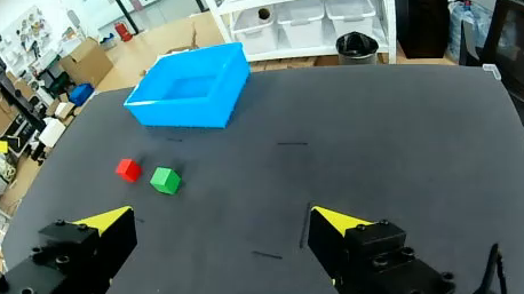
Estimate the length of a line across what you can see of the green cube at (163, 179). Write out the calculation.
Actual span ≈ 4.6 cm
Edge pixels: (152, 174), (179, 187)
Span in the image = √((179 - 152)² + (187 - 174)²) = 30 px
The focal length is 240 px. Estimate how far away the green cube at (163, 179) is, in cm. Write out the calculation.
Depth = focal length · actual span / span in the image = 240 · 4.6 / 30 = 36.8 cm
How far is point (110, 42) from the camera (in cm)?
388.0
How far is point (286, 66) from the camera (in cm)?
160.1
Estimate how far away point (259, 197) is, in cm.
30.1
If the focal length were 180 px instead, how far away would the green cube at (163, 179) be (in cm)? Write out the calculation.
Depth = focal length · actual span / span in the image = 180 · 4.6 / 30 = 27.6 cm
